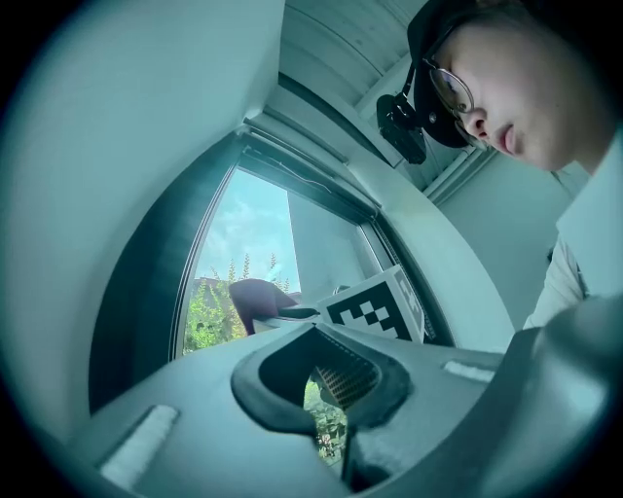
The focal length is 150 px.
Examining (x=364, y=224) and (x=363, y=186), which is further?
(x=363, y=186)

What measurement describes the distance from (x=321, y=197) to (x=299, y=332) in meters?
0.577

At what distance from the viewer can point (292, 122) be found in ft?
2.637

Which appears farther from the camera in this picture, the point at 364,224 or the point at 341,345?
the point at 364,224

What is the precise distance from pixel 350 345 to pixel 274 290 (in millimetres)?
171

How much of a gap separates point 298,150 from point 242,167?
0.655 feet

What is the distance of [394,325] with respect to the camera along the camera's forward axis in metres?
0.090

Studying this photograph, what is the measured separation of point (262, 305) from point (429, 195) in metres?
2.197

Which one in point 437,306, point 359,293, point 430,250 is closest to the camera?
point 359,293

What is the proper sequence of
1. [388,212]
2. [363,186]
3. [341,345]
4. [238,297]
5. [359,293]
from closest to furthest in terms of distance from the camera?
[341,345]
[359,293]
[238,297]
[388,212]
[363,186]

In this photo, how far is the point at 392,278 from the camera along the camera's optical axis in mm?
96

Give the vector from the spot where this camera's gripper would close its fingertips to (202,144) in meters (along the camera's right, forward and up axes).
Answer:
(-0.173, 0.052, 0.212)

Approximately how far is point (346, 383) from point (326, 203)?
624 mm

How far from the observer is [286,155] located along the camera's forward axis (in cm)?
43.6

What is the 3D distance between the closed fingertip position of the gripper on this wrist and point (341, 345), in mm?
36

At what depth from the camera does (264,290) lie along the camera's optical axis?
0.671 ft

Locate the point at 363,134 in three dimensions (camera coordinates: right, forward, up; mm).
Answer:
(450, 1061, 1013)

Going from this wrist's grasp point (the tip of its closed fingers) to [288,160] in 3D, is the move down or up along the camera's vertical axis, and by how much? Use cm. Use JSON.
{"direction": "up", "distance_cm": 35.2}

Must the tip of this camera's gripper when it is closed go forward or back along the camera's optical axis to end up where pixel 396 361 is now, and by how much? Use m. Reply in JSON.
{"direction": "back", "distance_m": 0.059}

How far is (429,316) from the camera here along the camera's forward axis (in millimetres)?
439

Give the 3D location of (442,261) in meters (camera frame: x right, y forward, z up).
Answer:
(0.527, 0.481, -0.048)

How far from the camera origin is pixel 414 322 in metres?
0.085

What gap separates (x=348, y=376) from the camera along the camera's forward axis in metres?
0.068

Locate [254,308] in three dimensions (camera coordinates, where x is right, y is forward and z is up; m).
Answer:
(-0.077, 0.181, -0.080)

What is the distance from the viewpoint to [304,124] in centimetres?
84.6

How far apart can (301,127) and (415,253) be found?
105.3 centimetres

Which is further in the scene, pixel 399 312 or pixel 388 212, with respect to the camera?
pixel 388 212
